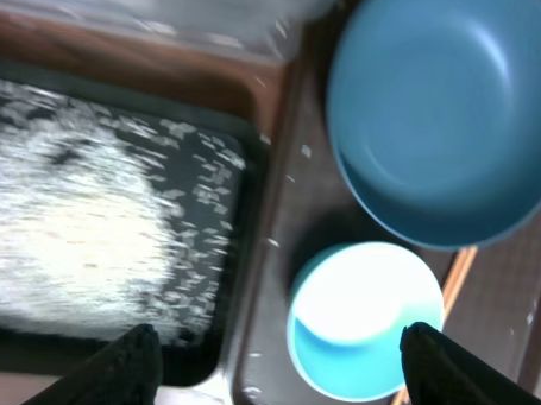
Input: Find the depth of point (32, 138). I need it in centimeters.
Output: approximately 26.2 cm
Input: From where this photo was taken, how far away is point (538, 62) in centimeters?
Output: approximately 29.8 cm
Input: Camera distance of point (264, 207) in centimeters?
Output: approximately 29.7 cm
Input: Point (260, 124) — depth in centimeters?
Output: approximately 29.2 cm
Input: What is the Euclidean distance between point (264, 207) and point (277, 241) in centimeters?
Output: approximately 3.0 cm
